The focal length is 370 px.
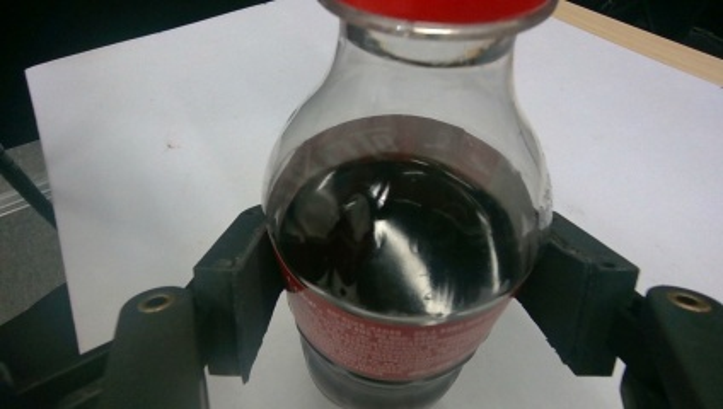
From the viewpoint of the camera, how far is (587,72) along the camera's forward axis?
1.106 ft

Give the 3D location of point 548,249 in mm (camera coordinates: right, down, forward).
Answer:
(44, 11, 87)

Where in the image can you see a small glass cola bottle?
(401,212)

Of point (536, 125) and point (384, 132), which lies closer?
point (384, 132)

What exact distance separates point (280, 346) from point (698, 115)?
0.36 metres

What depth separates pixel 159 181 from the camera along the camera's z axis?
0.27 meters

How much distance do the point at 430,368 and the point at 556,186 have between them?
205mm

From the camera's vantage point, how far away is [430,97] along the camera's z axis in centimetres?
6.4

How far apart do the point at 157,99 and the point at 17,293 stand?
0.98m

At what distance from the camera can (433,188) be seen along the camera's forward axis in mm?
71

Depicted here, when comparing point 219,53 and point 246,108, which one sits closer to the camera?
point 246,108

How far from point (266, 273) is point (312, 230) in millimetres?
22

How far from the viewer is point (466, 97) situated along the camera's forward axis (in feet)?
0.21

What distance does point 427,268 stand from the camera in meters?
0.07

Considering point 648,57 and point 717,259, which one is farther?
point 648,57

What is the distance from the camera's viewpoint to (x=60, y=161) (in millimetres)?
285

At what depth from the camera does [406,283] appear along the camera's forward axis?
0.236 ft

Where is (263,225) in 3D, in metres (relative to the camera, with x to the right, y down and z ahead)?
(-0.024, 0.005, 0.092)
